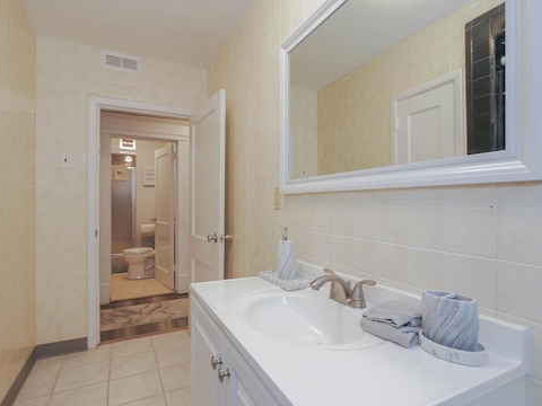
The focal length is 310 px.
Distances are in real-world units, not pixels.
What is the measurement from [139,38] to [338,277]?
2.43 metres

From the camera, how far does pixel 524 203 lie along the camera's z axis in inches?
25.1

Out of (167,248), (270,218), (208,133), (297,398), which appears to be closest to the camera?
(297,398)

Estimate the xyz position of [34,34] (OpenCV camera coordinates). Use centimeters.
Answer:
(-175, -125, 234)

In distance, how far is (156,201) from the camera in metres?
4.77

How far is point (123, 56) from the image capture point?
2638 millimetres

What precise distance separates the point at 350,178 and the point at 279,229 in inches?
24.2

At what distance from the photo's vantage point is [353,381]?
1.93 feet

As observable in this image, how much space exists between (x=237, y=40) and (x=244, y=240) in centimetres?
144

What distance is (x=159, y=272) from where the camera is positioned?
4504 millimetres

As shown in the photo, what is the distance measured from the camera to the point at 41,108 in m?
2.39

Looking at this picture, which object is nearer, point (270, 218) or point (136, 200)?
point (270, 218)

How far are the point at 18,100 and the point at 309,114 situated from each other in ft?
6.11

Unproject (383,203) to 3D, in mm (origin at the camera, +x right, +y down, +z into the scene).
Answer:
(364, 2, 980)

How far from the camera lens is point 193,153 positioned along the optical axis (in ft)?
8.96

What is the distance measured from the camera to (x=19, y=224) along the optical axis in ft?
6.63

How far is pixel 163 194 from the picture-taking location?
4.46 m

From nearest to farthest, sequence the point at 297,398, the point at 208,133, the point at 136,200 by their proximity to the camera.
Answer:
the point at 297,398
the point at 208,133
the point at 136,200

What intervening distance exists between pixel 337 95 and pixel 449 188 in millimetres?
643

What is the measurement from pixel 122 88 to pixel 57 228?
125cm

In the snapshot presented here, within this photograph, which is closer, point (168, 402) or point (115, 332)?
point (168, 402)

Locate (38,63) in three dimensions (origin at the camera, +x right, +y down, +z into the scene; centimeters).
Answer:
(-175, -106, 238)
